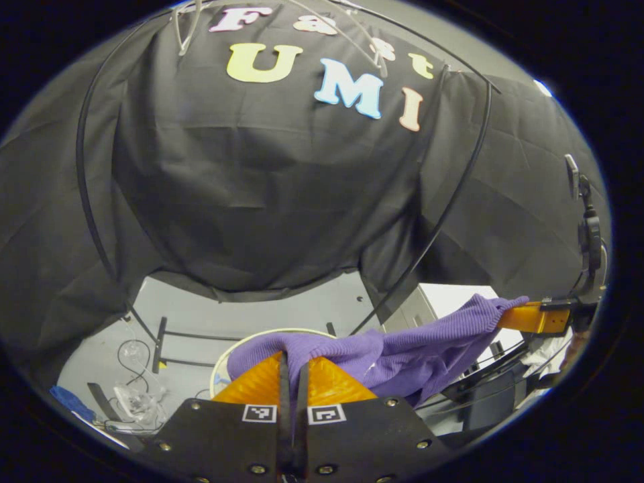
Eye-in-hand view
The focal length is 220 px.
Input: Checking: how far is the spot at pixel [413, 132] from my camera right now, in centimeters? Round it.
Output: 76cm
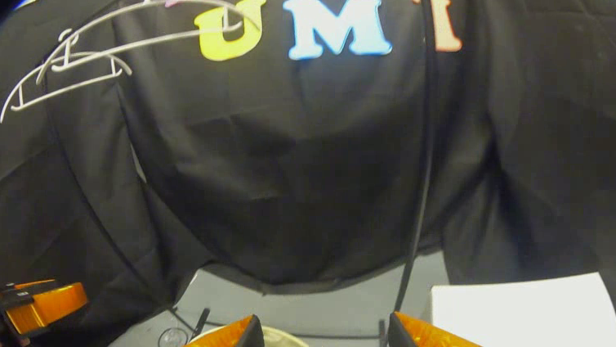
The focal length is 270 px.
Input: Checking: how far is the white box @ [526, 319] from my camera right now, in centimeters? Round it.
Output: 30cm
